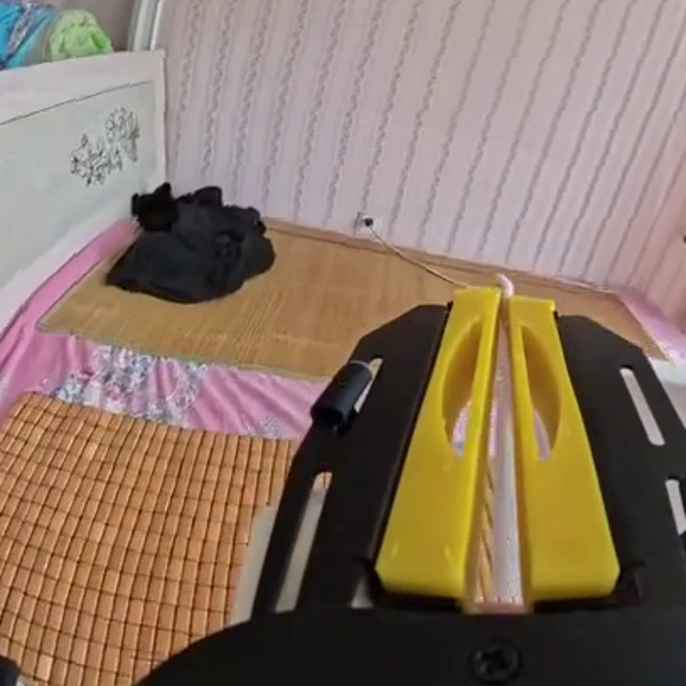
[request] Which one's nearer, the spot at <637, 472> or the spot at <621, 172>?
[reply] spot at <637, 472>
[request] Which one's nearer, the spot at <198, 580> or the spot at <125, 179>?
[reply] spot at <198, 580>
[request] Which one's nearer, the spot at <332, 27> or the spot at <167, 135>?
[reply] spot at <332, 27>
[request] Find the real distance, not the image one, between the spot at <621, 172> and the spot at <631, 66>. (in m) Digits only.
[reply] 0.45
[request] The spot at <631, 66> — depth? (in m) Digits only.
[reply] 1.36
